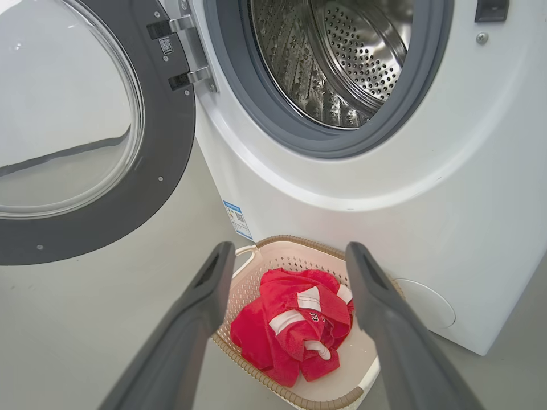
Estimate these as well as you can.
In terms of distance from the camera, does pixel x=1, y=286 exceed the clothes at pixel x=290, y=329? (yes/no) yes
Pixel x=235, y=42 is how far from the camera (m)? 0.450
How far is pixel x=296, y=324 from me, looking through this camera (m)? 0.409
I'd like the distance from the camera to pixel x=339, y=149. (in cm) 39.1
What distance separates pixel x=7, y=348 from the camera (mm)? 637
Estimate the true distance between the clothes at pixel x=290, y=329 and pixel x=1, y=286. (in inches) 38.5
